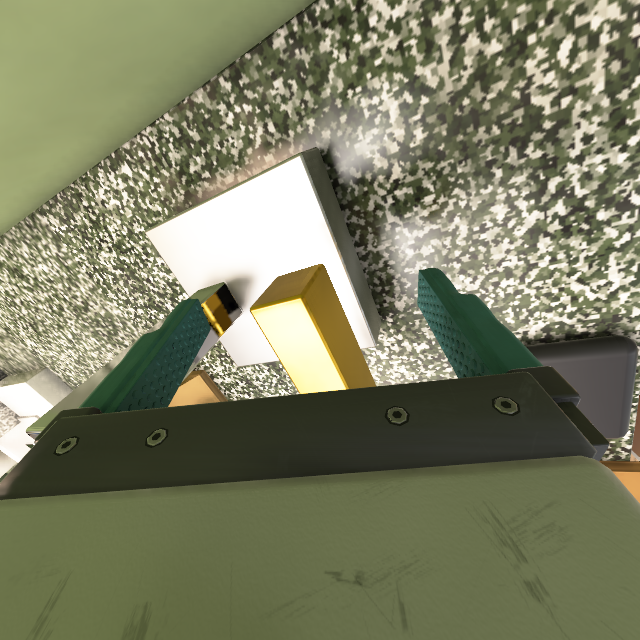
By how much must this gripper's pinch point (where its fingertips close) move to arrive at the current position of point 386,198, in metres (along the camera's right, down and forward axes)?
(0.050, -0.071, 0.042)

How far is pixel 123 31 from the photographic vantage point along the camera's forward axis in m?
0.110

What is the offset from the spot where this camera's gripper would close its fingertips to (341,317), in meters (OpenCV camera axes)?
(0.017, 0.008, 0.004)

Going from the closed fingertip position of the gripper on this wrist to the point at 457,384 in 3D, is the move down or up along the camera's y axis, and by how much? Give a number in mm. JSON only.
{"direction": "down", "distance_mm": 24}

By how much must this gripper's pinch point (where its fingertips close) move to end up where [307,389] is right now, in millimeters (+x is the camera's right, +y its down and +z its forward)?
(-1, 47, 3)

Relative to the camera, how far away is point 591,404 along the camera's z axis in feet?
0.719

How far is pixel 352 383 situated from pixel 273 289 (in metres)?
0.063

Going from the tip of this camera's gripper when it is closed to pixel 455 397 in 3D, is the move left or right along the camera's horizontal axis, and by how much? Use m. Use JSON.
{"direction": "right", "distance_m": 0.034}

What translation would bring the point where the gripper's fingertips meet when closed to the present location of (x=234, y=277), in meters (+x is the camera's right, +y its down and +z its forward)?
(-0.059, -0.022, 0.070)

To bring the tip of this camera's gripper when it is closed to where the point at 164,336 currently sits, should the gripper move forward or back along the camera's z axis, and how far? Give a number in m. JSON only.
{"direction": "back", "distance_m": 0.029}

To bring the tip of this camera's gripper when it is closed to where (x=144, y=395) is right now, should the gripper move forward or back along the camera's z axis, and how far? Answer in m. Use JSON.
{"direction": "back", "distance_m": 0.049}

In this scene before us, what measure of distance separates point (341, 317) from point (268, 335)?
0.040 m

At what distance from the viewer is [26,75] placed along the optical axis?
0.109 m

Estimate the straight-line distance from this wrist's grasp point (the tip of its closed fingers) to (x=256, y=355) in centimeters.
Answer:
13.2

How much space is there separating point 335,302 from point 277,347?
0.123ft

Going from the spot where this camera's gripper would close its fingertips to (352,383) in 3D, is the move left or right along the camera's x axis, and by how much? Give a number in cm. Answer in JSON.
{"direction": "right", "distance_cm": 2.3}

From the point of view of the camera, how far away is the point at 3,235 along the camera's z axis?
1.058 ft

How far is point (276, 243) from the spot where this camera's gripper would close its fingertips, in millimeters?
65

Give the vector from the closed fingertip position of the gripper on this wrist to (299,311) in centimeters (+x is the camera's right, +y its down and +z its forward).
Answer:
(-0.3, 0.6, -2.5)

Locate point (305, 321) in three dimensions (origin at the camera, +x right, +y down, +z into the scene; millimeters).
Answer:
(-6, 1, 130)
